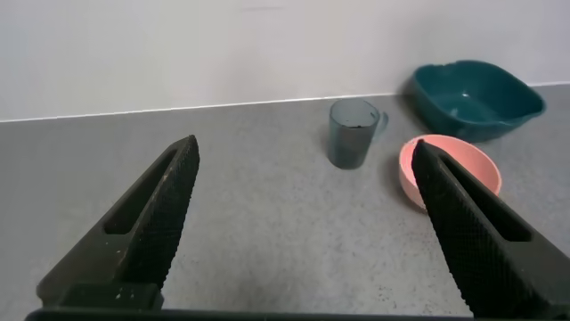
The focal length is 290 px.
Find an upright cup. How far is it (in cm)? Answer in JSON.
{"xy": [352, 134], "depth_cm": 47.7}
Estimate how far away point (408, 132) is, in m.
0.612
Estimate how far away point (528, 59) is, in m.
0.668
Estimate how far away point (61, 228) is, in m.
0.477
